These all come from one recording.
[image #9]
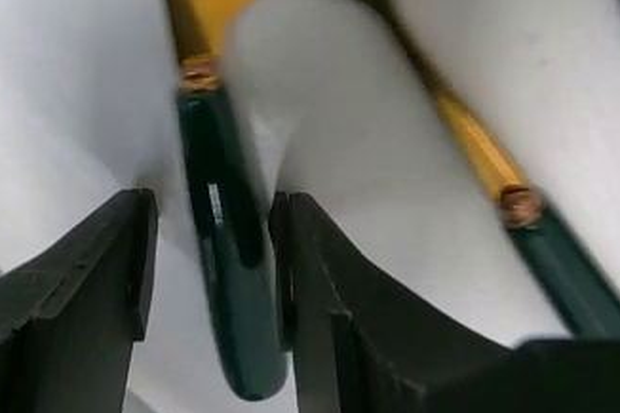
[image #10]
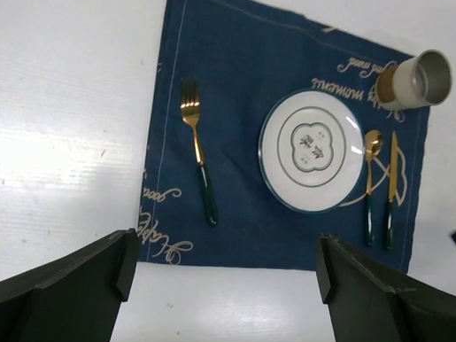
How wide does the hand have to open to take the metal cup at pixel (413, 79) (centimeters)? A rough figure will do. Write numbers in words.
seven centimetres

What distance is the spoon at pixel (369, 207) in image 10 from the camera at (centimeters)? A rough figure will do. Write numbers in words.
fifty-six centimetres

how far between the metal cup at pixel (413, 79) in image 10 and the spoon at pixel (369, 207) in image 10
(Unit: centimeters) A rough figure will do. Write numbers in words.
twenty centimetres

